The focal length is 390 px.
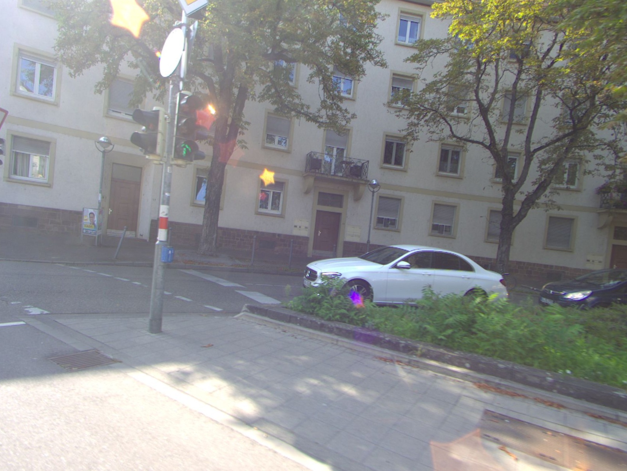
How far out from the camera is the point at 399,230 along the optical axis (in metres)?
20.3

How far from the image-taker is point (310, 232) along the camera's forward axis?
19.3 meters

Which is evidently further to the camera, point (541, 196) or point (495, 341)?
point (541, 196)

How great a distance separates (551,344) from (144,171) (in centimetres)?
1622

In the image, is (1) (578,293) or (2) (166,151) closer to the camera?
(2) (166,151)

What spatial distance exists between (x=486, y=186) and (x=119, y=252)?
1782 cm

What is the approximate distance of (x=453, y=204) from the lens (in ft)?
67.8

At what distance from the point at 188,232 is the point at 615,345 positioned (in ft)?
50.0

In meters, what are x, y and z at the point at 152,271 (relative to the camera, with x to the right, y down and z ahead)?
(-4.37, 0.94, 10.26)

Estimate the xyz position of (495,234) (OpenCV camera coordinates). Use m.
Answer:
(9.62, -0.05, 20.94)

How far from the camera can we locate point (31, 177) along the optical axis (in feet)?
46.7

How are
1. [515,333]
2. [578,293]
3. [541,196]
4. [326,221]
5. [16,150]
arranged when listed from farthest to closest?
[326,221]
[541,196]
[16,150]
[578,293]
[515,333]

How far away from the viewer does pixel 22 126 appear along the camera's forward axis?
45.4 ft

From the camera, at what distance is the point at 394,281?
27.3ft

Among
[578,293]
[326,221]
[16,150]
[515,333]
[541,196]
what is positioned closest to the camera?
[515,333]

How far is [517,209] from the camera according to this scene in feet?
68.3

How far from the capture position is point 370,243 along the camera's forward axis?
17.3 metres

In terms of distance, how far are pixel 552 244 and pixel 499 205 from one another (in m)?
3.40

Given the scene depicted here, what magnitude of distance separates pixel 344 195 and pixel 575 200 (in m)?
11.9

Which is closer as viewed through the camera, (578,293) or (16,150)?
(578,293)

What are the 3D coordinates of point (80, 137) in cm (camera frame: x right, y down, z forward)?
(-918, -372, 1489)

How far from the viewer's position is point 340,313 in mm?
5870

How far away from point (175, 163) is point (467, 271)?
696 cm
